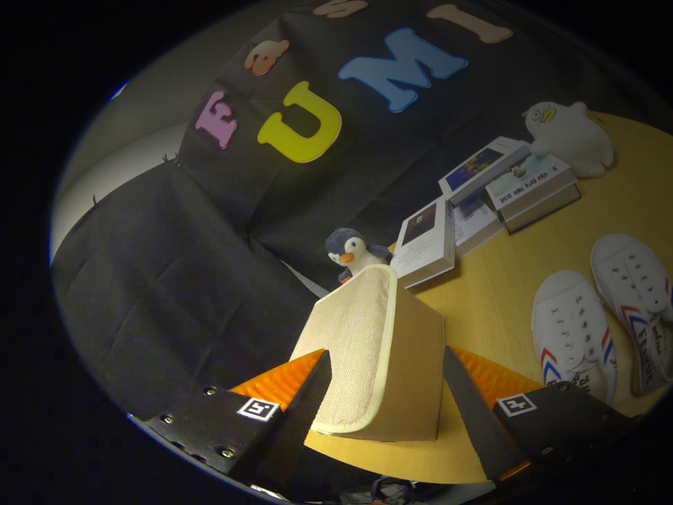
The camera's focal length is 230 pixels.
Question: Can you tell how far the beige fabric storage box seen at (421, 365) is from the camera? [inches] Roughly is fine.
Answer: 10 in

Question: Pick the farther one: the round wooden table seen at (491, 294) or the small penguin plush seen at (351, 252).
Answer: the small penguin plush

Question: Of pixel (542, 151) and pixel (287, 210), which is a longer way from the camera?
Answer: pixel (287, 210)

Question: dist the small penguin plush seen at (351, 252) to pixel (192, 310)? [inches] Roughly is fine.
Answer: 30 in

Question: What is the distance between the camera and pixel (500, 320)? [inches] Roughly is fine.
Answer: 10 in

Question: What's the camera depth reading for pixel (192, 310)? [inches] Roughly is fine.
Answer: 32 in

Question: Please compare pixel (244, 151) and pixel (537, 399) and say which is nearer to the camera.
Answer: pixel (537, 399)

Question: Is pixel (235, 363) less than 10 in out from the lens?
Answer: no

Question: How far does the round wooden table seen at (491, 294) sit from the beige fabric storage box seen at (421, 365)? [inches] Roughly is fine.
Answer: 7 in

